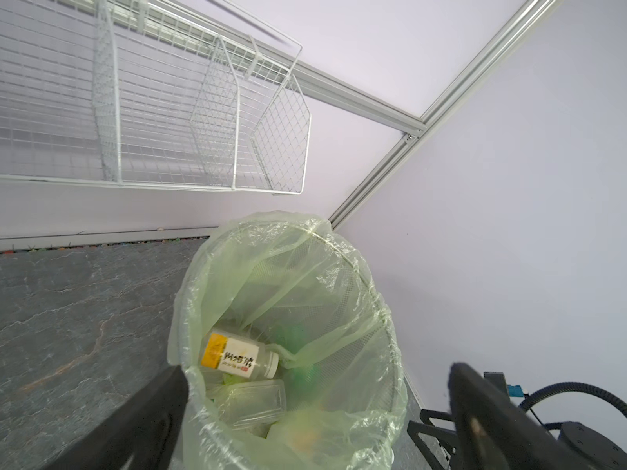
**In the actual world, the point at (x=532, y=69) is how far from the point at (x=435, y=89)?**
Around 184 millimeters, point to point.

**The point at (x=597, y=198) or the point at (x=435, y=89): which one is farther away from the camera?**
The point at (x=435, y=89) is the more distant one.

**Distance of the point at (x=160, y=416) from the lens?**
82 millimeters.

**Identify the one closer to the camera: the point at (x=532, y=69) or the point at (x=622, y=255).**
That would be the point at (x=622, y=255).

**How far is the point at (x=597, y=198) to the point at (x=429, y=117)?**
The distance is about 363 millimeters.

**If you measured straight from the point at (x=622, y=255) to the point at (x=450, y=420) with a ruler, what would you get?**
Best guess: 415 millimeters.

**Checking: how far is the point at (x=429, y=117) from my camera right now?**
About 669 millimeters from the camera.

